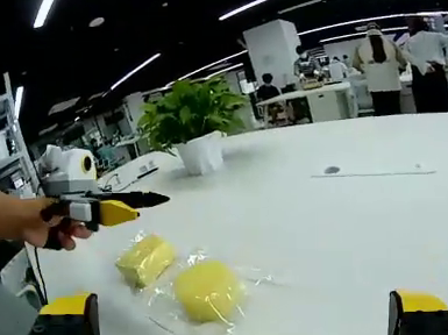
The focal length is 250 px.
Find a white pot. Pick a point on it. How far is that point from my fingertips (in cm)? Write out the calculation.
Where the fingertips would meet: at (264, 289), depth ~ 12.8 cm
White pot: at (199, 152), depth ~ 79.4 cm
Forward = object depth - fingertip depth = 79.4 - 12.8 = 66.6 cm
Right of the fingertips ~ -15.6 cm
Down from the fingertips ~ -17.5 cm
Straight-line distance = sqrt(forward**2 + right**2 + down**2) = sqrt(66.6**2 + (-15.6)**2 + (-17.5)**2) = 70.6 cm
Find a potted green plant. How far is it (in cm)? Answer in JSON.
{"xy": [197, 129], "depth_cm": 76.9}
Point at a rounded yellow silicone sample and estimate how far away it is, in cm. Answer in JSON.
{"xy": [210, 292], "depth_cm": 25.8}
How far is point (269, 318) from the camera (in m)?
0.244
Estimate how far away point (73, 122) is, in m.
5.378
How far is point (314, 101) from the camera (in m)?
2.998
